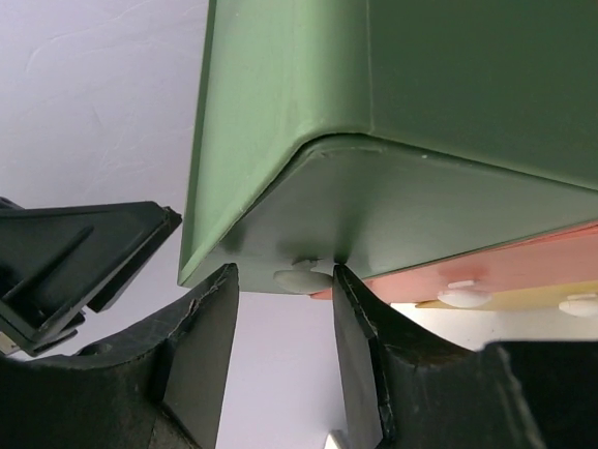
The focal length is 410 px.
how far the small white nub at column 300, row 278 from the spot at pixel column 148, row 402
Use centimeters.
9.5 cm
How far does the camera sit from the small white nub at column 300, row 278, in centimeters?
15.5 cm
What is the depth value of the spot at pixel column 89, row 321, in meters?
0.370 m
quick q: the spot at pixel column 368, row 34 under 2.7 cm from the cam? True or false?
false
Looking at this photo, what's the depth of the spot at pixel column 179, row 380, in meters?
0.078 m
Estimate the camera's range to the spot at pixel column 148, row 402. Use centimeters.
6.3 cm
